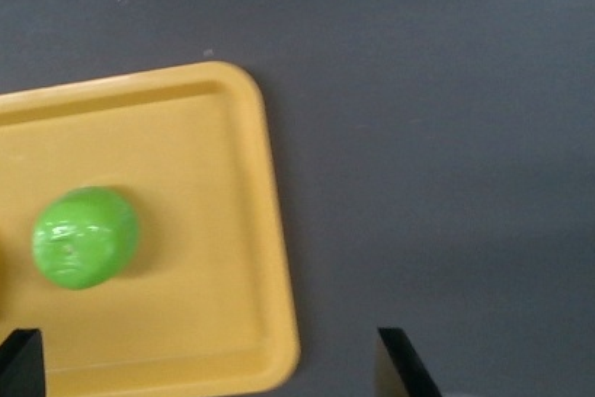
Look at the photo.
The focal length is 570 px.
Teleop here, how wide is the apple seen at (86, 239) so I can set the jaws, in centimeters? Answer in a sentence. Edge to edge, the apple seen at (86, 239) spans 8.1 centimeters.
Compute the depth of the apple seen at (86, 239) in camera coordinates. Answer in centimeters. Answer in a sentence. The estimated depth of the apple seen at (86, 239) from the camera is 40.2 centimeters.
